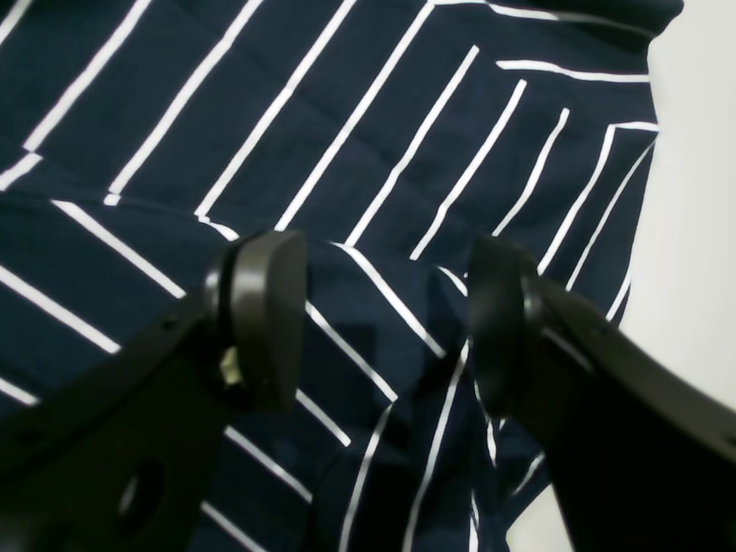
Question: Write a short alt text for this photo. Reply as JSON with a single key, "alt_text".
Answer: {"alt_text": "Dark fabric with thin white stripes lying on a white surface, with a gripper's two dark fingers in the foreground."}

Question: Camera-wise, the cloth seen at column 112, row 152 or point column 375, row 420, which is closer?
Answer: The cloth seen at column 112, row 152

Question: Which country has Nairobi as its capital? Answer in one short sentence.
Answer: Nairobi is the capital of Kenya.

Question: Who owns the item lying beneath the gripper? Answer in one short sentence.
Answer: I can't tell from the photo who owns it.

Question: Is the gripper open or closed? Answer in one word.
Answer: Open

